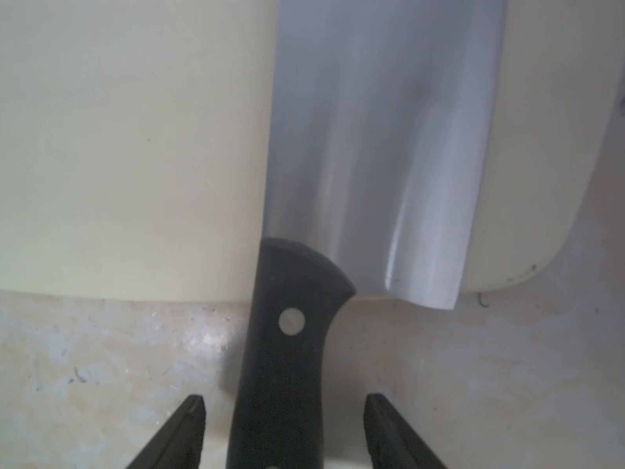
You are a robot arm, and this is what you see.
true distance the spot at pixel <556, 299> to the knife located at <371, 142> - 7.8cm
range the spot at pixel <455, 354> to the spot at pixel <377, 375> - 2.8cm
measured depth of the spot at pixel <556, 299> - 9.5cm
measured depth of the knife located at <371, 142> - 8.8cm
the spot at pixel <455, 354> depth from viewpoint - 9.7cm
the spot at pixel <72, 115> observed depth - 9.0cm
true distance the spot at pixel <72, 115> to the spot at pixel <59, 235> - 4.4cm
